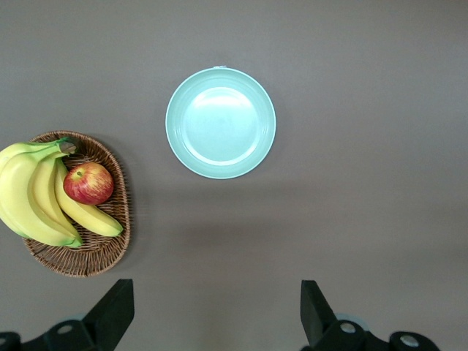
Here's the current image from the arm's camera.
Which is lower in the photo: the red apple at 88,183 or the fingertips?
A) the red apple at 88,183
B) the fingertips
B
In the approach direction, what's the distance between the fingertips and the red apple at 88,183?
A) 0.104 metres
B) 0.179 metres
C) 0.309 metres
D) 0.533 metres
C
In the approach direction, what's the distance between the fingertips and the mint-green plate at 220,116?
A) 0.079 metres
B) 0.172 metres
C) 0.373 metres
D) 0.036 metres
C
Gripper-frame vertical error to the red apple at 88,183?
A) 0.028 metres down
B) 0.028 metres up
B
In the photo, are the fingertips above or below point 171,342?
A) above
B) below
A
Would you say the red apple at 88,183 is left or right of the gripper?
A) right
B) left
B
